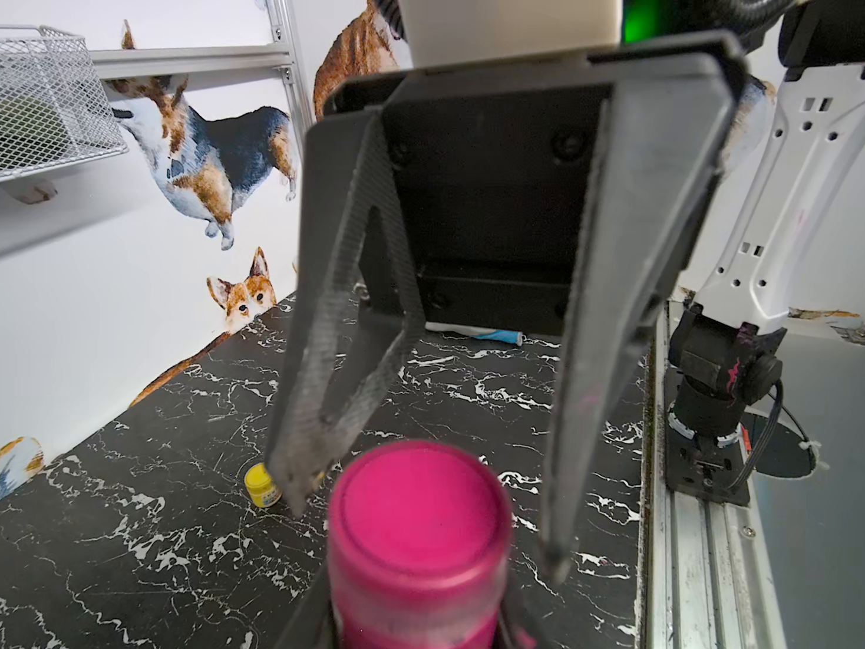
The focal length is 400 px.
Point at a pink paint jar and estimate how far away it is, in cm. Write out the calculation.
Position in the image: (418, 546)
Endpoints: (329, 574), (506, 574)
Size in the image = 506 - 329 = 177 px
Physical size ≈ 2.9 cm
Depth = focal length * physical size / size in the image = 400 * 2.9 / 177 = 6.6 cm
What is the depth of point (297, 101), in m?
0.832
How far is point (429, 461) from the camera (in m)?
0.075
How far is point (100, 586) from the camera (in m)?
0.387
